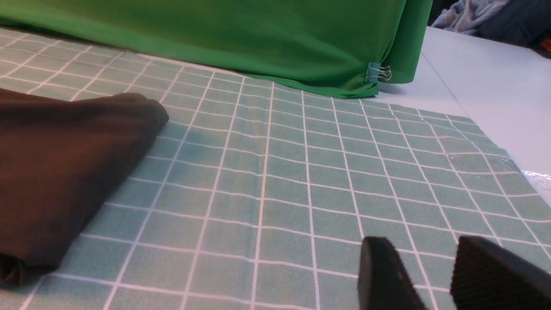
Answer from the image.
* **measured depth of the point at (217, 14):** 61.1 cm.
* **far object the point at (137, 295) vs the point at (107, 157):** The point at (107, 157).
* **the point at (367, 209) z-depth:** 39.5 cm.
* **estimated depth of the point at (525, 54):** 110.8 cm.
